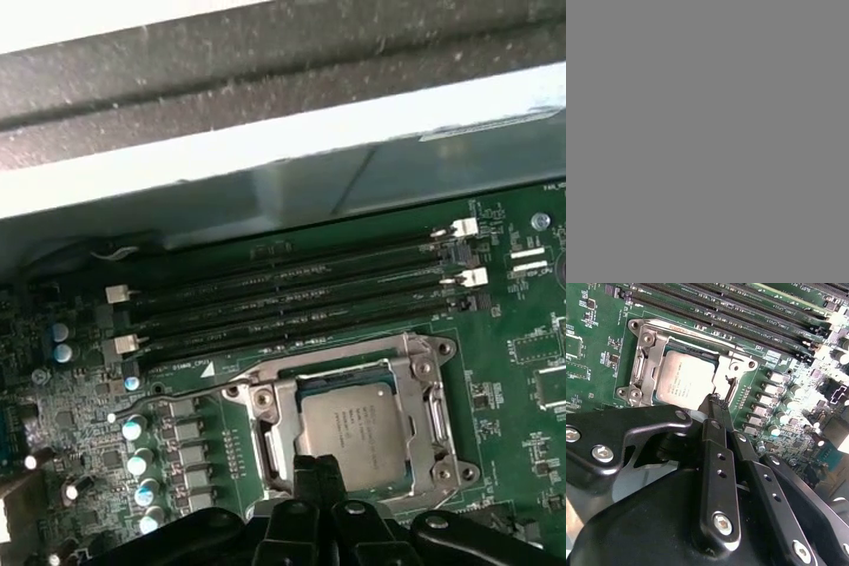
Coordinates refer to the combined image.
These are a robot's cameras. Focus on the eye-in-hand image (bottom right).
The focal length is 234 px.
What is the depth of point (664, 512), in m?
0.067
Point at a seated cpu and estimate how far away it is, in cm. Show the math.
Pixel: (685, 383)
Endpoints: (660, 373), (713, 389)
Span in pixels = sqrt((713 - 660)^2 + (389 - 373)^2) = 55 px
Actual span ≈ 4.3 cm
Distance from the camera = focal length * actual span / span in pixels = 234 * 4.3 / 55 = 18.3 cm
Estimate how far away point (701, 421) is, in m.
0.127
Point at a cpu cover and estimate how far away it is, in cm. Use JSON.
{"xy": [742, 366], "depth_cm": 18.2}
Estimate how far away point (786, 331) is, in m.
0.170
